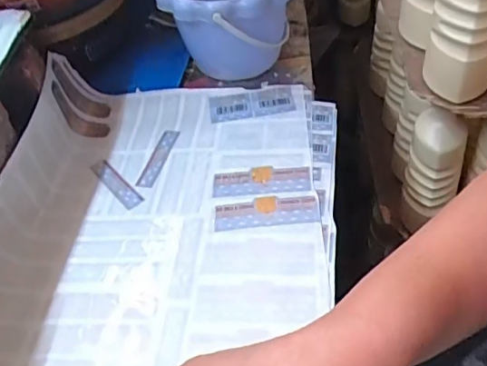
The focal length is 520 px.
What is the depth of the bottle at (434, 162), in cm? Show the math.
Edges: (439, 106), (412, 233)
Real span ≈ 17.5 cm
Span in pixels = sqrt((439 - 412)^2 + (233 - 106)^2) = 130 px
Depth = focal length * real span / span in pixels = 520 * 17.5 / 130 = 70.0 cm
